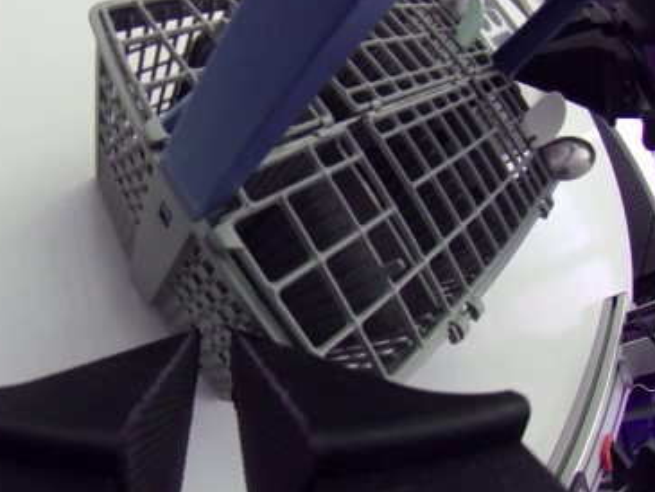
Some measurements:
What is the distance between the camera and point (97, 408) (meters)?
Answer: I'd estimate 0.043 m.
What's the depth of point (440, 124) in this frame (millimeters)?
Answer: Looks like 159 mm.
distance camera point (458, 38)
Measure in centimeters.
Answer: Point (458, 38) sits about 19.9 cm away.
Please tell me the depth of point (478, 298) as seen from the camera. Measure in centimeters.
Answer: It's 13.6 cm away.
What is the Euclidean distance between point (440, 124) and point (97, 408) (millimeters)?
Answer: Straight line: 156 mm.
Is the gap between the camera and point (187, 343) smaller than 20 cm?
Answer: Yes
